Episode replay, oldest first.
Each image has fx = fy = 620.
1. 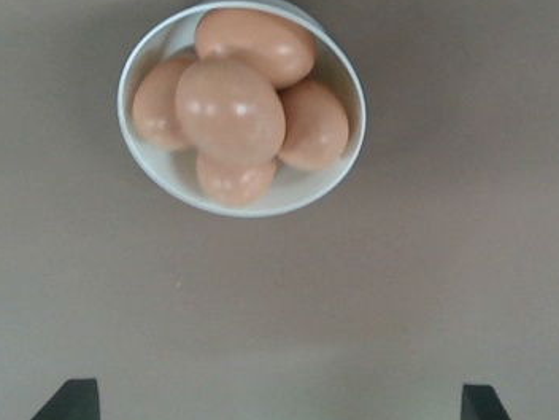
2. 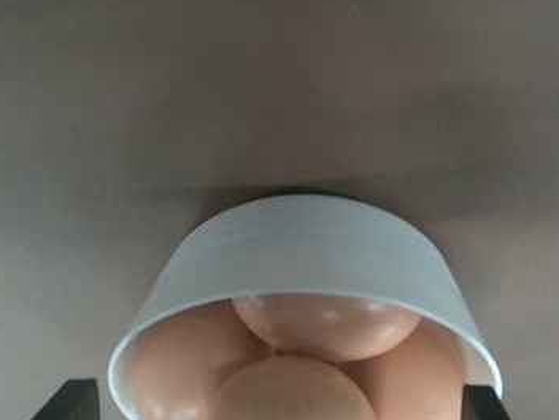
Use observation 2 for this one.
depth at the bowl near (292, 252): 0.16 meters.
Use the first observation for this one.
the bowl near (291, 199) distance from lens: 0.33 meters.
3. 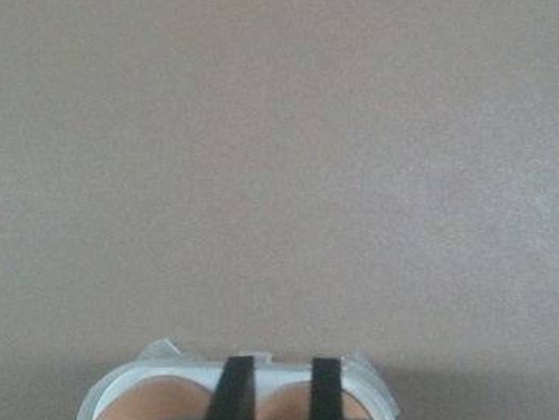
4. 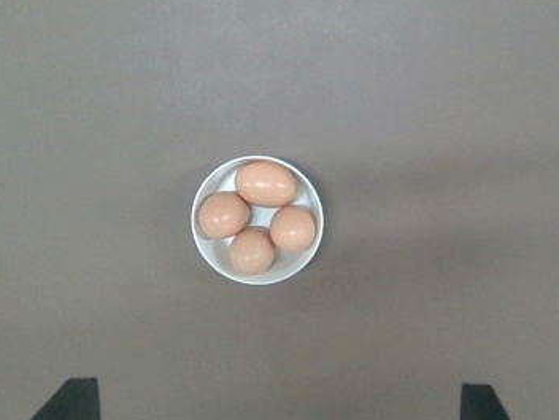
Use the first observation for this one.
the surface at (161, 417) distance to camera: 0.54 meters.
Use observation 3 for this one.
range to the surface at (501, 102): 0.22 meters.
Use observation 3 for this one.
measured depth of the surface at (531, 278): 0.21 meters.
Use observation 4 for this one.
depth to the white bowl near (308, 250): 0.57 meters.
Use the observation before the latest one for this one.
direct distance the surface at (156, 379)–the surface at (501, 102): 0.15 meters.
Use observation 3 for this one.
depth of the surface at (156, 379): 0.19 meters.
